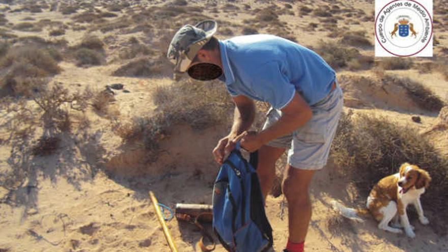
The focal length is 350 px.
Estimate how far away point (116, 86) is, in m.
6.660
